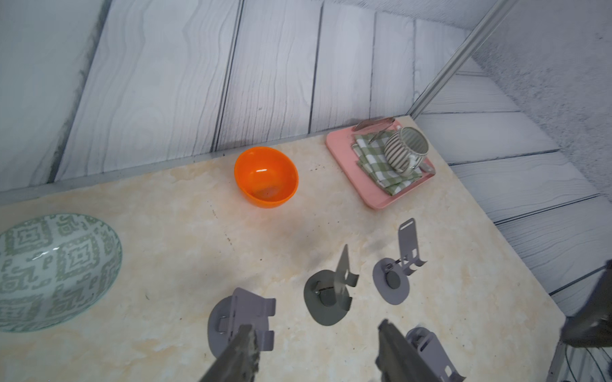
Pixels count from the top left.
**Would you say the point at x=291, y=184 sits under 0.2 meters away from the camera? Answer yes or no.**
No

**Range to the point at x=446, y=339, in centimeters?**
Approximately 42 centimeters

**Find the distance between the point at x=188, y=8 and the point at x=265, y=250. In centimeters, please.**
Approximately 32 centimeters

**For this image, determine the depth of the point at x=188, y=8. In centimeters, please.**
Approximately 28 centimeters

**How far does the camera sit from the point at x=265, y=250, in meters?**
Approximately 0.39 meters

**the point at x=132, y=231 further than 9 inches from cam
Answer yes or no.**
Yes

